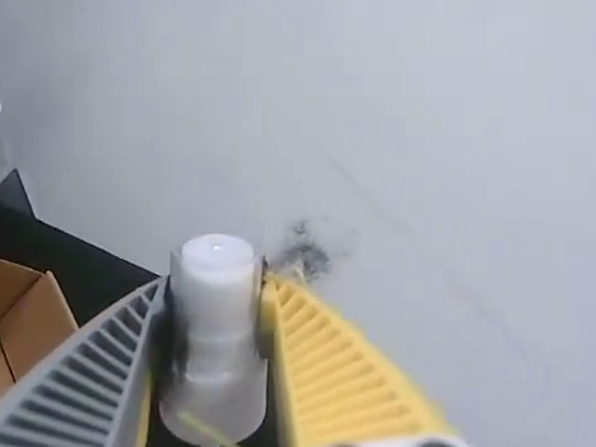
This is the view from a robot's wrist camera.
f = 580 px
Q1. Now find how far the surface at column 27, row 271 is from the surface at column 321, row 92. Reply in plain English.
A1. Measured in 3D, the distance from the surface at column 321, row 92 to the surface at column 27, row 271 is 62.5 centimetres.

Q2. Is the surface at column 154, row 184 less than 60 centimetres out from the lens?
A2. no

Q3. What's the range from the camera to the surface at column 122, row 349? Reply in plain English.
A3. The z-distance from the camera to the surface at column 122, row 349 is 10.3 centimetres.

